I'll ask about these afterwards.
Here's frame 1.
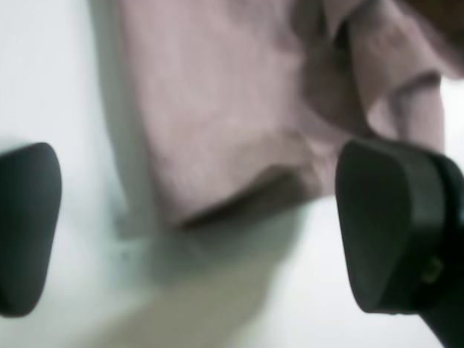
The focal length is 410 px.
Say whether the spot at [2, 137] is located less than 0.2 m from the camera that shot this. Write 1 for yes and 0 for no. 1
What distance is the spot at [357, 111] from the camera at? The camera is 0.139 m from the spot at [357, 111].
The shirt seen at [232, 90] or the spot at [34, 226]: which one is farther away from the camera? The shirt seen at [232, 90] lies farther out.
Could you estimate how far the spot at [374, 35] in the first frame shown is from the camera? It's roughly 0.128 m from the lens.
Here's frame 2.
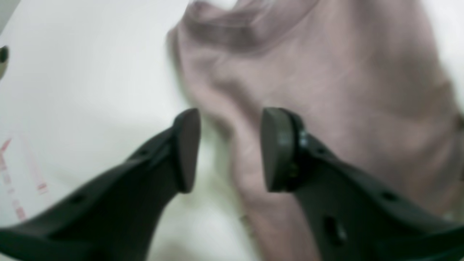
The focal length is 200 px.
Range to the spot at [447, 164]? Around 0.165 m.
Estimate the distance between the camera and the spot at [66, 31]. I'd say 0.273 m.
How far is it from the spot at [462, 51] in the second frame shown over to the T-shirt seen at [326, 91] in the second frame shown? Best guess: 0.113 m.
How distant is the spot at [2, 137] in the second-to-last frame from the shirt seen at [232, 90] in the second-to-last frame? Just about 0.071 m.
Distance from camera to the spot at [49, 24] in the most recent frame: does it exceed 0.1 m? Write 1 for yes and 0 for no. 1
